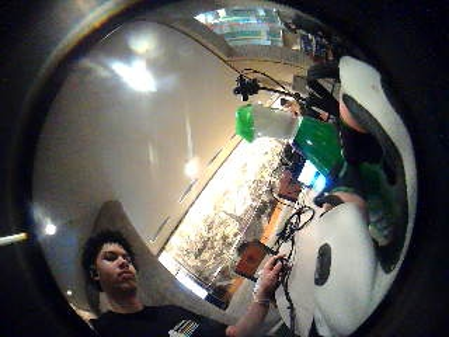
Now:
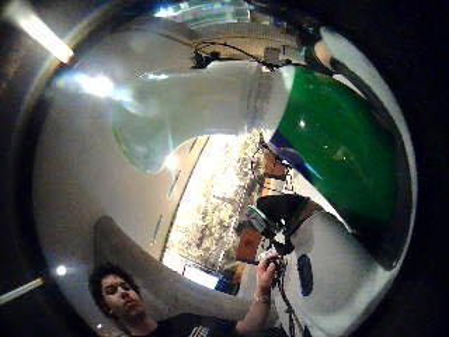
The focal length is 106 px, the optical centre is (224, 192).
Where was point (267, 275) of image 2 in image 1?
[273, 273]
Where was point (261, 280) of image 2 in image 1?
[266, 278]
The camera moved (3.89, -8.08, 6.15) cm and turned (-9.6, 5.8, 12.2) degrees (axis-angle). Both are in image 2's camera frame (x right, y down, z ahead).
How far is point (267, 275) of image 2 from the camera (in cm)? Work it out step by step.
In image 1: (273, 273)
Lens distortion: too large to triangulate
Depth by eye ≈ 25.8 cm
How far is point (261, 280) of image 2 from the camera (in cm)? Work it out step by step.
In image 1: (266, 278)
Lens distortion: too large to triangulate
Depth by eye ≈ 26.7 cm
